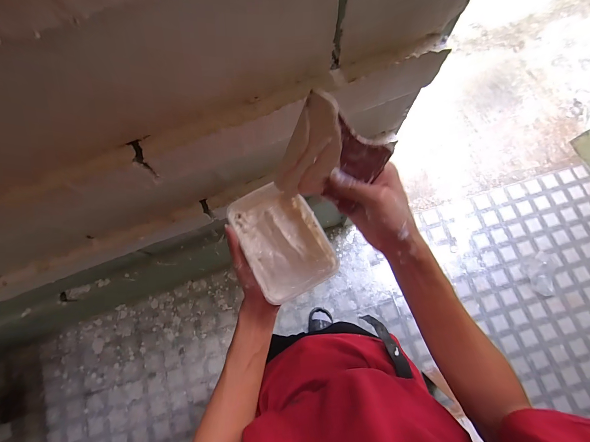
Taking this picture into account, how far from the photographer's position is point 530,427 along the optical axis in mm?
262

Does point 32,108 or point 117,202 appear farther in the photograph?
point 117,202

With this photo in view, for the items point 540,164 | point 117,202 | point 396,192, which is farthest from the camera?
point 540,164

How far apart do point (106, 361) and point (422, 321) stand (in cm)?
161.3

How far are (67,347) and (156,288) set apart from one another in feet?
1.67

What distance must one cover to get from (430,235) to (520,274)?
46.4cm

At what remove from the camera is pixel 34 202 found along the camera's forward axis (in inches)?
19.30

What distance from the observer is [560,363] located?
133.4 centimetres

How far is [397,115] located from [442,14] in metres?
0.26

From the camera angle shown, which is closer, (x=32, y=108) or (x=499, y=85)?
(x=32, y=108)

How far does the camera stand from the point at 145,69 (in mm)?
373

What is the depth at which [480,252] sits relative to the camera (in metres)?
1.48

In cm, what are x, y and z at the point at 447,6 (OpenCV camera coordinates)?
(22.2, -31.2, 40.8)

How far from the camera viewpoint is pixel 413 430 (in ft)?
0.90

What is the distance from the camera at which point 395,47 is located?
44.0cm

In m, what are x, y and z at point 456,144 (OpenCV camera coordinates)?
(0.930, -0.438, 1.604)

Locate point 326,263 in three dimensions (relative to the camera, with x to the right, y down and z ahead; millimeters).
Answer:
(46, 63, 405)

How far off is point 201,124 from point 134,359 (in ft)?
4.67

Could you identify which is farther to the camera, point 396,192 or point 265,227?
point 265,227

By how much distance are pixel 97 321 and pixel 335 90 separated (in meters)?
1.64

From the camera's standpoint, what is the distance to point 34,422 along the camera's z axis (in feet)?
4.52

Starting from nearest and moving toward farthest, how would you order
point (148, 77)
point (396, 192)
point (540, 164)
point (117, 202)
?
point (396, 192) → point (148, 77) → point (117, 202) → point (540, 164)

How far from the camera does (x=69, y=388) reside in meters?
1.35
